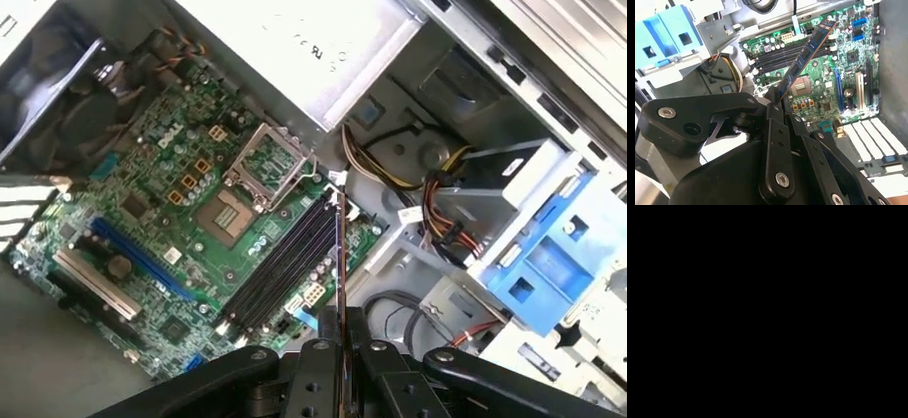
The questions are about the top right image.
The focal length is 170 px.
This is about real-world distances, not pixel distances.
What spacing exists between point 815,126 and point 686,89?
0.287 meters

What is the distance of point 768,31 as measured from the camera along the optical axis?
12.36 inches

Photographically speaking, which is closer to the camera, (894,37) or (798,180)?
(798,180)

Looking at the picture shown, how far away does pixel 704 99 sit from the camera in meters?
0.088

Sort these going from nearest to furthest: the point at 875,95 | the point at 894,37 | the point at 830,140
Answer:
the point at 830,140 < the point at 894,37 < the point at 875,95

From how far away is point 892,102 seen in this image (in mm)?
326

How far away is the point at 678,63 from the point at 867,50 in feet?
1.052

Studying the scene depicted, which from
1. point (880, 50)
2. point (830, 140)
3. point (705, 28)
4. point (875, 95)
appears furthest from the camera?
point (875, 95)

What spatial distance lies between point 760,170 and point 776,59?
0.279m

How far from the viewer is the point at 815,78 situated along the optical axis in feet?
1.144

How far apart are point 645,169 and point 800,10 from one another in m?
0.319

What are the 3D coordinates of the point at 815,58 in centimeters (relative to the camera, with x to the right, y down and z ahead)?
(8.7, -8.5, 32.9)

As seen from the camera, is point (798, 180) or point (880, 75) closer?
point (798, 180)

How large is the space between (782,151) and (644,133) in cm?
5.7

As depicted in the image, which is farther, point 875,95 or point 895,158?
point 875,95

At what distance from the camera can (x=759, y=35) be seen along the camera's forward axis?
0.316 meters

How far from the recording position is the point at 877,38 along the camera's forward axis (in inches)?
11.87

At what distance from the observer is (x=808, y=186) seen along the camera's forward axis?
73mm

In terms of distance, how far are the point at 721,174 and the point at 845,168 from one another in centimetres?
6.7

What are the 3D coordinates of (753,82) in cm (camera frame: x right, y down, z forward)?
(-3.8, -4.1, 36.6)

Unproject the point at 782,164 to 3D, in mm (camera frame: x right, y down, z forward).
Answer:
(4, 26, 70)

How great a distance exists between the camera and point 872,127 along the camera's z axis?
1.213ft

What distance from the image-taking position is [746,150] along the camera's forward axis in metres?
0.077
